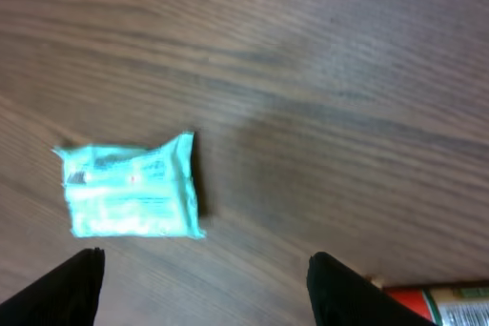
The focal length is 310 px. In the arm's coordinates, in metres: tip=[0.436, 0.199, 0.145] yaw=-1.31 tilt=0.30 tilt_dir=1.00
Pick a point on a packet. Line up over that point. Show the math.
Packet: at (127, 182)
Where the gripper would land: (247, 158)
Gap right in the image ~ -0.091 m
Gap up in the image ~ -0.020 m
Image right, in the arm's axes = (cos(yaw), sin(yaw)) = (cos(-1.31), sin(-1.31)) = (0.258, -0.966)
Image up, in the arm's axes = (-sin(yaw), cos(yaw)) = (0.966, 0.258)
Move = gap right * image right + gap up * image up = -0.091 * (0.258, -0.966) + (-0.020) * (0.966, 0.258) = (-0.043, 0.083) m
Goal = tip + move = (0.436, 0.199) + (-0.043, 0.083) = (0.393, 0.282) m
Length of the move = sqrt((-0.043)**2 + 0.083**2) = 0.093 m
Lined up before moving (within 0.02 m)? 0.093 >= 0.02, so no
